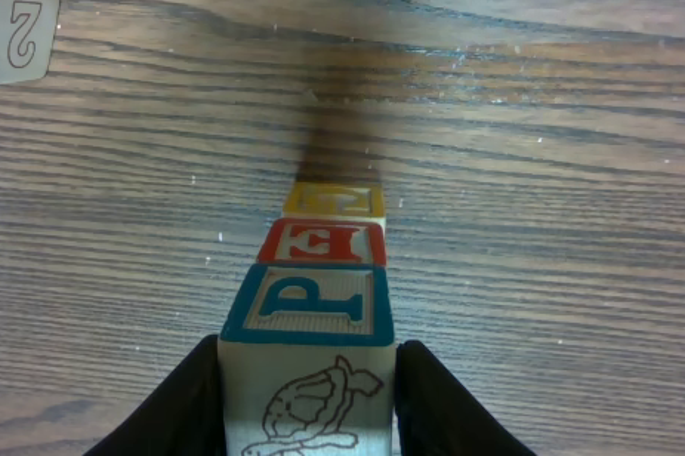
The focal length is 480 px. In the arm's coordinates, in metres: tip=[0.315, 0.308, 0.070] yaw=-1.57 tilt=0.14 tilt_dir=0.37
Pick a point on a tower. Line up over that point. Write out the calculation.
Tower: pixel (321, 240)
Where the gripper would land: (324, 363)
Error right in the image ~ -0.002 m
Error up in the image ~ 0.013 m
Image right, in the arm's axes = (cos(yaw), sin(yaw)) = (cos(-1.57), sin(-1.57)) = (0.001, -1.000)
Image up, in the arm's axes = (-sin(yaw), cos(yaw)) = (1.000, 0.001)
Move = error right * image right + error up * image up = -0.002 * (0.001, -1.000) + 0.013 * (1.000, 0.001) = (0.013, 0.002) m
Target = tip + move = (0.315, 0.308) + (0.013, 0.002) = (0.328, 0.310) m
Length of the move = sqrt(0.013**2 + 0.002**2) = 0.013 m
Lined up to begin with (within 0.02 m)? 0.013 < 0.02, so yes
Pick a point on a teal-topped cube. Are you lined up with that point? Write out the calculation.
Teal-topped cube: pixel (305, 302)
Where the gripper would land: (324, 363)
Error right in the image ~ -0.004 m
Error up in the image ~ 0.014 m
Image right, in the arm's axes = (cos(yaw), sin(yaw)) = (cos(-1.57), sin(-1.57)) = (0.001, -1.000)
Image up, in the arm's axes = (-sin(yaw), cos(yaw)) = (1.000, 0.001)
Move = error right * image right + error up * image up = -0.004 * (0.001, -1.000) + 0.014 * (1.000, 0.001) = (0.014, 0.004) m
Target = tip + move = (0.315, 0.308) + (0.014, 0.004) = (0.329, 0.312) m
Length of the move = sqrt(0.014**2 + 0.004**2) = 0.015 m
Lined up (within 0.02 m)? 0.015 < 0.02, so yes
